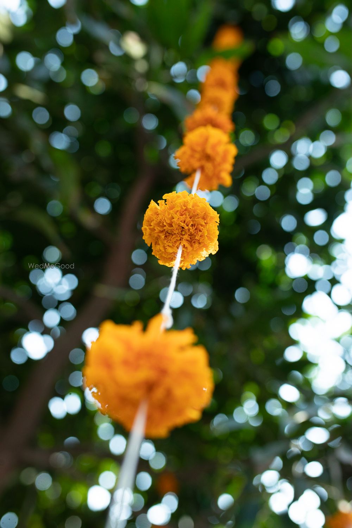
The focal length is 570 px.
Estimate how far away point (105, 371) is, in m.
0.296
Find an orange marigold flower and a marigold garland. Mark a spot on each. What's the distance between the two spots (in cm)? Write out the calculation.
Orange marigold flower: at (149, 374), depth ≈ 29.3 cm
Marigold garland: at (183, 240), depth ≈ 33.5 cm
Difference in the image plane ≈ 7.3 cm
Depth difference = 33.5 - 29.3 = 4.2 cm
Distance = √(difference in the image plane² + depth difference²) = √(7.3² + 4.2²) = 8.4 cm
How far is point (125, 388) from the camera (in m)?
0.290
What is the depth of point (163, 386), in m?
0.296
